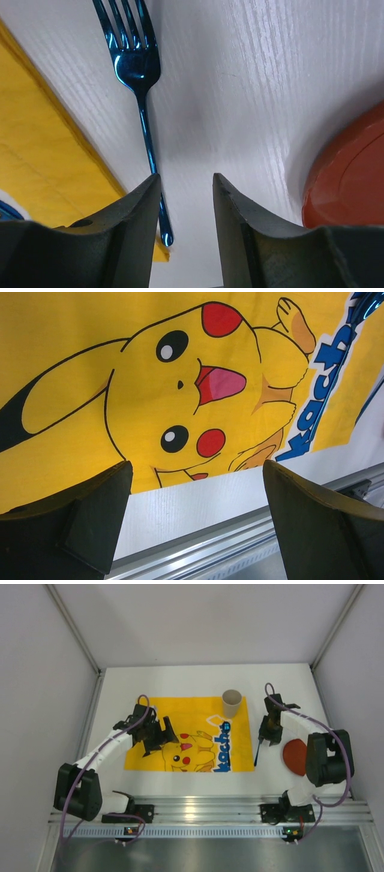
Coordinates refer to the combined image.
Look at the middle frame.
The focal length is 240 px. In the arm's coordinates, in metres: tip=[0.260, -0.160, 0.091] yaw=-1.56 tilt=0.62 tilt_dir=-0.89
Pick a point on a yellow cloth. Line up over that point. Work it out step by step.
Yellow cloth: pixel (60, 328)
Spot straight below the gripper: (155, 422)
Gap right in the image ≈ -0.056 m
Gap up in the image ≈ 0.080 m
Image right, in the arm's axes = (cos(yaw), sin(yaw)) = (cos(-1.56), sin(-1.56)) = (0.011, -1.000)
Image up, in the arm's axes = (-sin(yaw), cos(yaw)) = (1.000, 0.011)
Move = gap right * image right + gap up * image up = -0.056 * (0.011, -1.000) + 0.080 * (1.000, 0.011) = (0.079, 0.057) m
Target = tip + move = (0.260, -0.160) + (0.079, 0.057) = (0.339, -0.103) m
Length of the move = sqrt(0.079^2 + 0.057^2) = 0.097 m
Lined up to begin with (within 0.02 m)? 0.097 >= 0.02, so no
